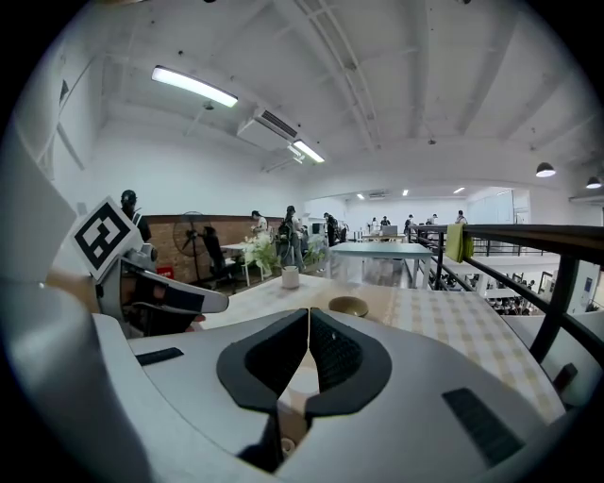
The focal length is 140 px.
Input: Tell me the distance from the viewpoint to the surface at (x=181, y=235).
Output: 6.7 feet
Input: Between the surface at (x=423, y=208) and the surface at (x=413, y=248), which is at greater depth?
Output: the surface at (x=423, y=208)
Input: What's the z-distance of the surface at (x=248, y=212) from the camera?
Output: 10.6 feet
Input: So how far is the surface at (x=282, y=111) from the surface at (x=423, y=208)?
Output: 15.6 feet
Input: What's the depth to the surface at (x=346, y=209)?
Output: 17.4 feet
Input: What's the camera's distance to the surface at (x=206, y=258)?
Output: 7.9 feet
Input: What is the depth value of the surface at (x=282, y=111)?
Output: 7.2 feet
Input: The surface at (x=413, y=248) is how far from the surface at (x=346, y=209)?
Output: 13.4 feet
